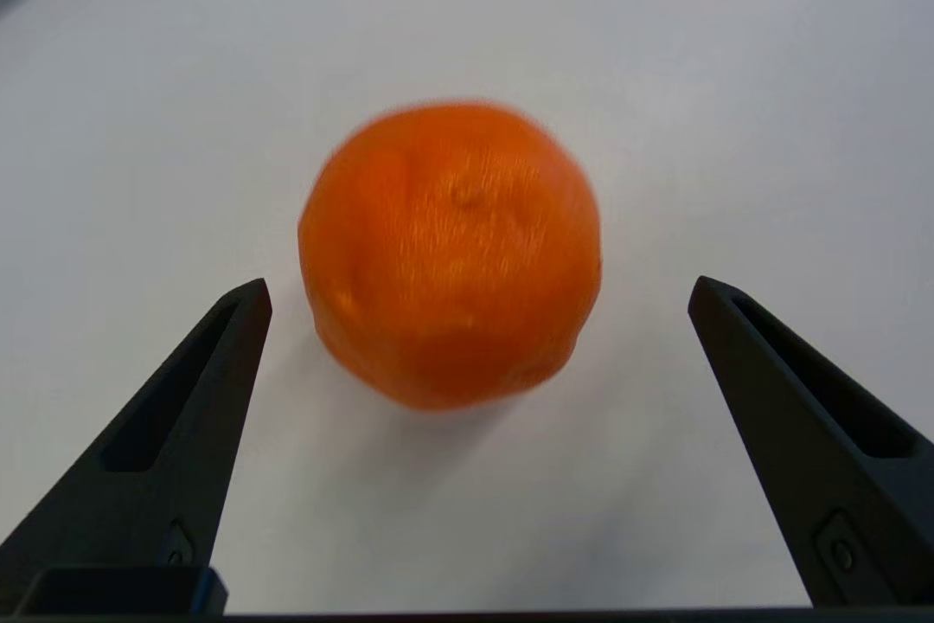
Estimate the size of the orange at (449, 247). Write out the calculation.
Real size ≈ 6.6 cm
Opposite edges: (433, 105), (468, 404)
Size in pixels = √((468 − 433)² + (404 − 105)²) = 301 px
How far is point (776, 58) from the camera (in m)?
0.208
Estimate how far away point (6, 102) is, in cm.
19.1
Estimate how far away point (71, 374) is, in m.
0.176
